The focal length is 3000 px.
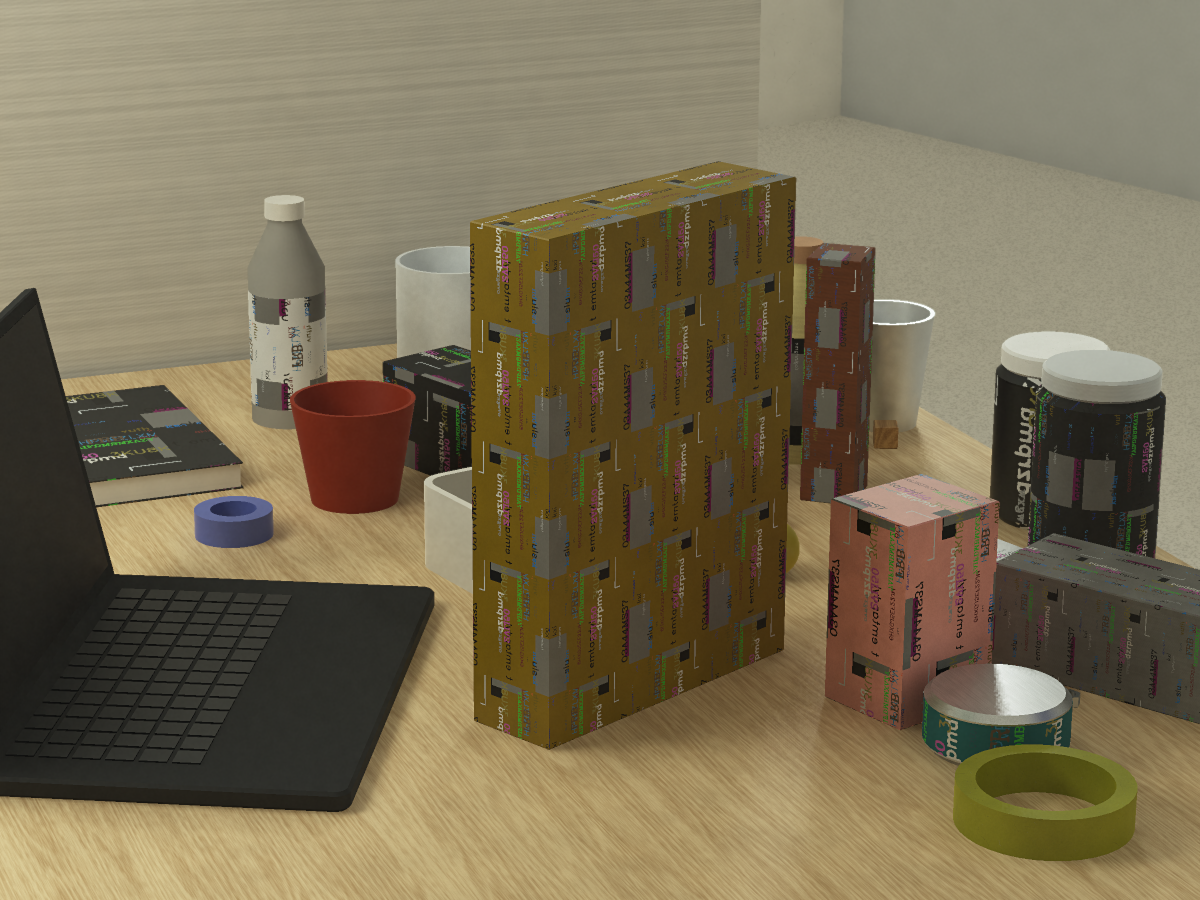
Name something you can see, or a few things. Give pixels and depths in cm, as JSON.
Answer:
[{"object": "jar", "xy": [1098, 450], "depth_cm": 193.4}]

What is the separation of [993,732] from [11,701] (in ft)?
1.853

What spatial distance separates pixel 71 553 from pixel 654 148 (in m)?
0.846

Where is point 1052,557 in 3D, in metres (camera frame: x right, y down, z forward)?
(0.277, 0.066, 1.841)

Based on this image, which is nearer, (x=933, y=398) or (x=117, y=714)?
(x=117, y=714)

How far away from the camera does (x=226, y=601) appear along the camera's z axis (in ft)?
6.272

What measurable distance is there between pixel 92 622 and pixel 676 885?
0.491 m

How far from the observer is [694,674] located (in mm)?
1810

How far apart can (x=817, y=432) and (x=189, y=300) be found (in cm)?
59.7

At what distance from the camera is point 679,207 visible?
5.596 feet

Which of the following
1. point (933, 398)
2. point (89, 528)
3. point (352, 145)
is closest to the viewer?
point (89, 528)

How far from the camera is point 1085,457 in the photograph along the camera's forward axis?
1.937 meters

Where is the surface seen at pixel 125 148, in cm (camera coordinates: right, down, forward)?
(-37.8, -24.0, 239.2)

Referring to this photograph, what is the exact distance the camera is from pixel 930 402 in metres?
4.618

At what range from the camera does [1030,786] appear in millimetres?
1674

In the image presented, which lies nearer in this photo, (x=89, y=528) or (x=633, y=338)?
(x=633, y=338)

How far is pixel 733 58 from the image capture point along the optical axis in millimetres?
2574

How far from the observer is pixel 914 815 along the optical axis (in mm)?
1645
